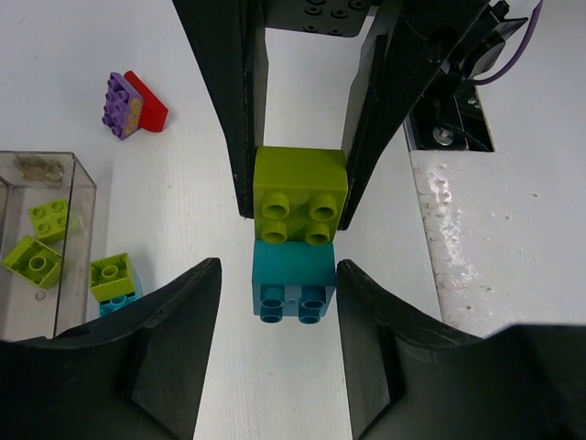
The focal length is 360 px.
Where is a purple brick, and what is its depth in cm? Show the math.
Pixel: (123, 109)
Endpoints: (106, 104), (141, 109)
Size in pixels = sqrt((141 - 106)**2 + (109 - 104)**2) = 35 px
Actual size ~ 3.7 cm
Distance from the camera = focal length * actual size / size in pixels = 360 * 3.7 / 35 = 38.1 cm
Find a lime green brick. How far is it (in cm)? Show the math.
Pixel: (299, 182)
Endpoints: (253, 194), (345, 196)
Size in pixels = sqrt((345 - 253)**2 + (196 - 194)**2) = 92 px
Actual size ~ 3.1 cm
Distance from the camera = focal length * actual size / size in pixels = 360 * 3.1 / 92 = 12.1 cm
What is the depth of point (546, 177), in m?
0.48
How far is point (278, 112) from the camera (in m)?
0.43
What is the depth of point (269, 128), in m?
0.42
